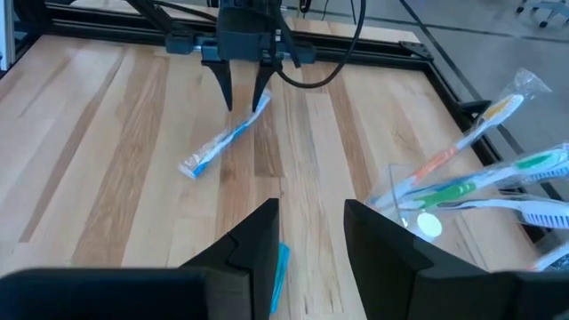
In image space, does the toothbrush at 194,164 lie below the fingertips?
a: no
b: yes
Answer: a: no
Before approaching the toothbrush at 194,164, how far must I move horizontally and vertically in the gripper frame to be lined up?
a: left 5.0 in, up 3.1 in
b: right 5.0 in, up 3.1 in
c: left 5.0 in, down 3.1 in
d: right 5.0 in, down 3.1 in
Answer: c: left 5.0 in, down 3.1 in
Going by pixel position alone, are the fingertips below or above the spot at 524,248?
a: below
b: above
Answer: b: above
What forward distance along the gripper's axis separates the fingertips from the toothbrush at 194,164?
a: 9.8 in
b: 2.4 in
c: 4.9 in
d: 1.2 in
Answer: a: 9.8 in
